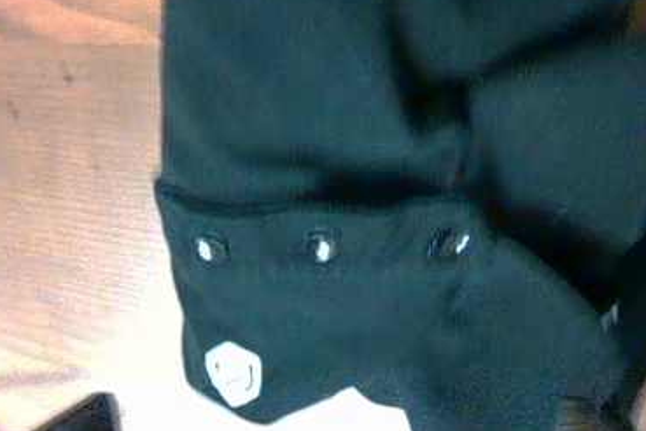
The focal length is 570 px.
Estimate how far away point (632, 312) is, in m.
0.188
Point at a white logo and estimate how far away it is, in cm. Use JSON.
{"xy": [231, 363], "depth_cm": 21.4}
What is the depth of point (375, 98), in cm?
16.7
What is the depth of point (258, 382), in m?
0.213
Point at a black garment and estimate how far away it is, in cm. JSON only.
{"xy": [466, 176], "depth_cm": 18.3}
